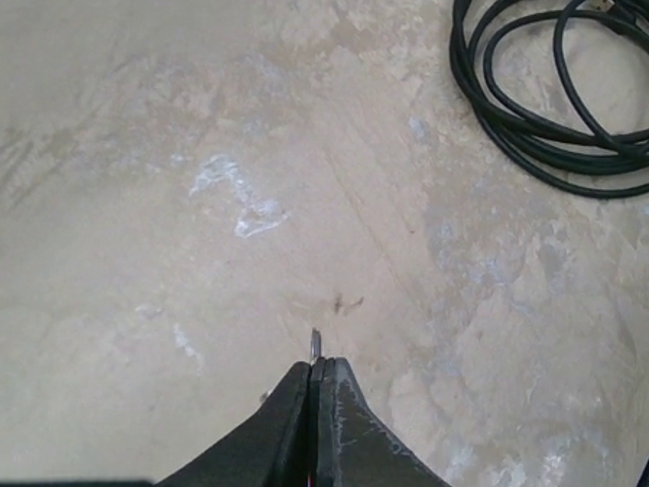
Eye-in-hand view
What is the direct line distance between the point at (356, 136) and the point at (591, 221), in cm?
15.1 cm.
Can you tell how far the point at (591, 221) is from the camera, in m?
0.366 m.
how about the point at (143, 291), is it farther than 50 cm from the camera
No.
